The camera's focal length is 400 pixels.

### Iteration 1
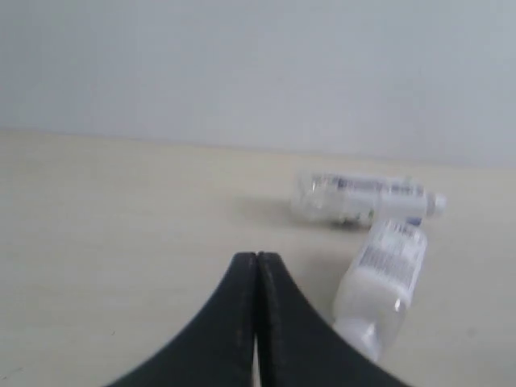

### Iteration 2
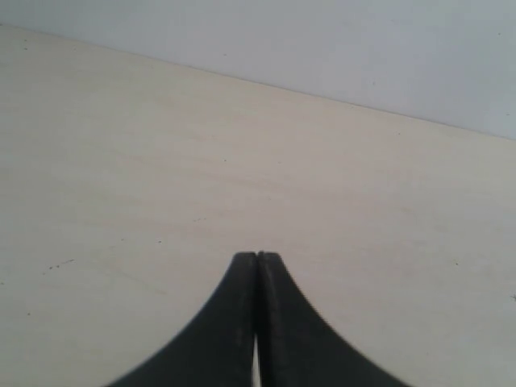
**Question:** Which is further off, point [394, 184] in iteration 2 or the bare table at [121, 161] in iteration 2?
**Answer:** point [394, 184] in iteration 2

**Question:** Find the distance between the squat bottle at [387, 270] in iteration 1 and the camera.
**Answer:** about 14 inches

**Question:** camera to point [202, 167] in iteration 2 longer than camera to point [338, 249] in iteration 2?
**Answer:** yes

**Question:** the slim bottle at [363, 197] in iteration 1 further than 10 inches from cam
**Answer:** yes

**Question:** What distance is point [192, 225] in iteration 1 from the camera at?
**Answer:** about 19 inches

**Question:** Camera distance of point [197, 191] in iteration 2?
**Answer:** about 16 inches

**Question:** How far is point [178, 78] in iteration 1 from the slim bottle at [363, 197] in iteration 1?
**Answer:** about 13 inches

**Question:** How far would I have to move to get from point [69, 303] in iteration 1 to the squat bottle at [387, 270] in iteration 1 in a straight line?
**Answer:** about 11 inches

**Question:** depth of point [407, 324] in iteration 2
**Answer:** about 13 inches

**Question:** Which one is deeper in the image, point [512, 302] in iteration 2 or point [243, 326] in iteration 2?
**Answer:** point [512, 302] in iteration 2

